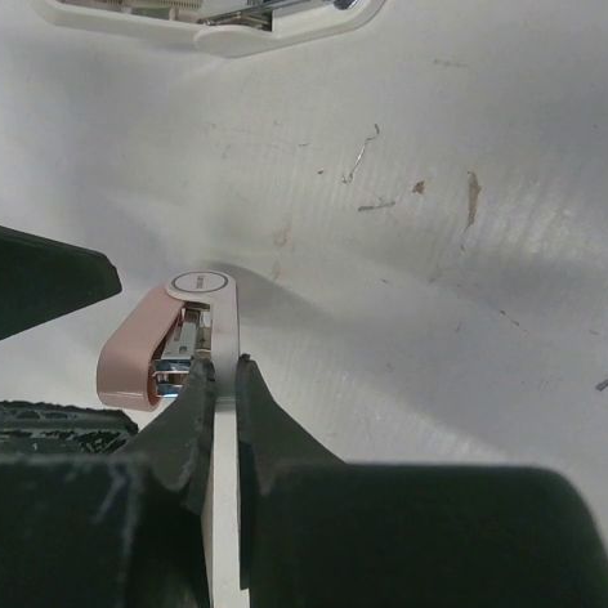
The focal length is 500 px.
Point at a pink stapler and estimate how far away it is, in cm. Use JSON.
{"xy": [186, 321], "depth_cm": 16.9}
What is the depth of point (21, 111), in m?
0.277
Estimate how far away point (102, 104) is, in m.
0.238
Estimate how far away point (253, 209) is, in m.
0.196
